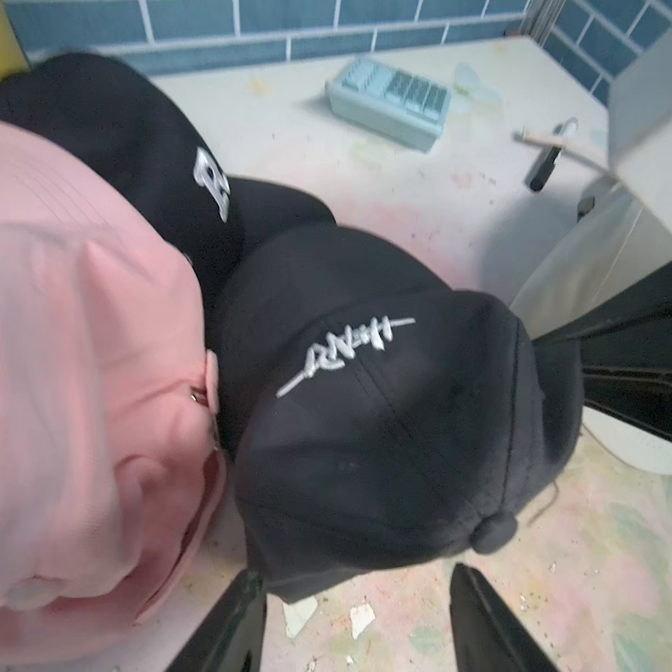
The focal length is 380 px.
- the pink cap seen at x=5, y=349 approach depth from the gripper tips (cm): 5.8
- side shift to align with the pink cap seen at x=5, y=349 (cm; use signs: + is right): -12.4
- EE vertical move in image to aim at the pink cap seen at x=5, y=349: up
